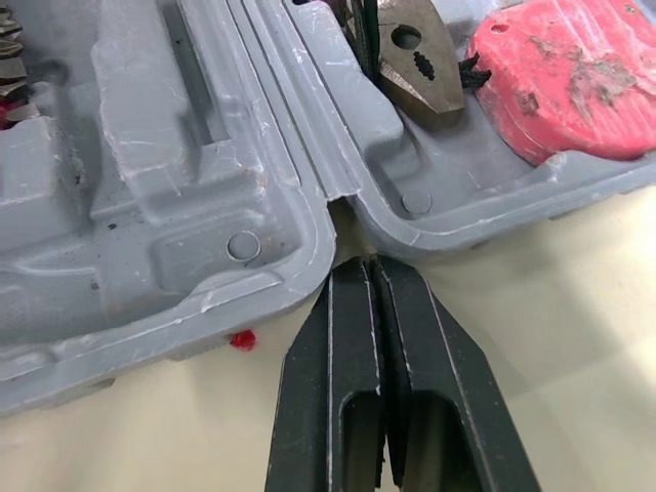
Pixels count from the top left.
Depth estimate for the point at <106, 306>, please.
0.087 metres from the camera.
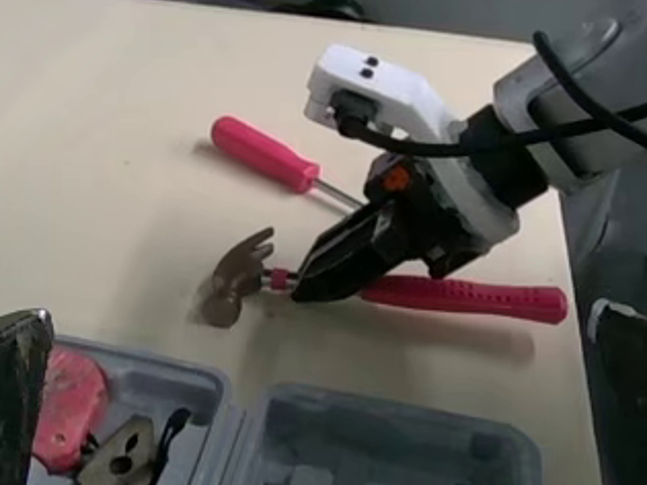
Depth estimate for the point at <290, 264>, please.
0.446 metres from the camera.
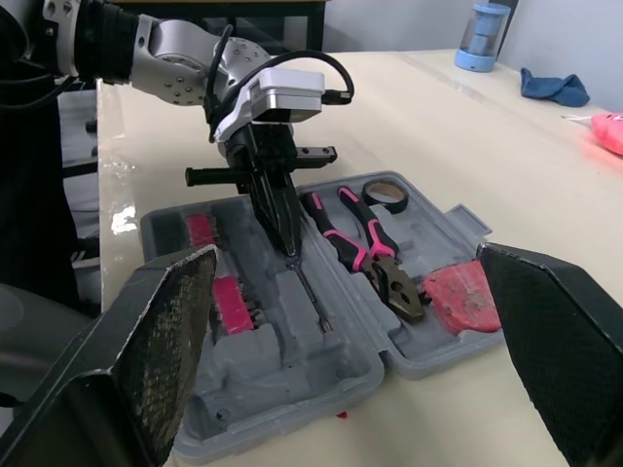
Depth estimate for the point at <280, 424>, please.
0.196 metres from the camera.
